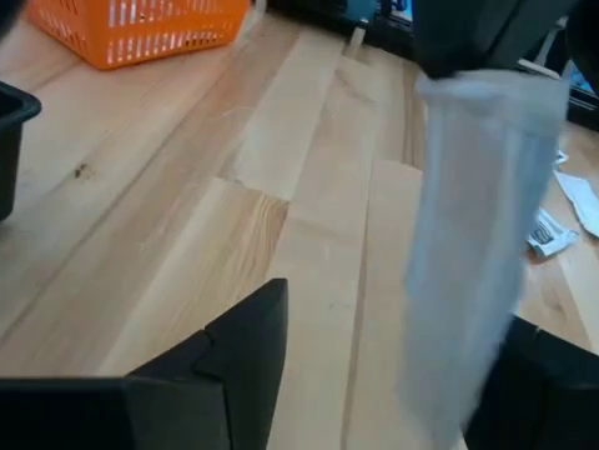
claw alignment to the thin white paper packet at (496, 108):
Right by 2 cm, then up by 5 cm
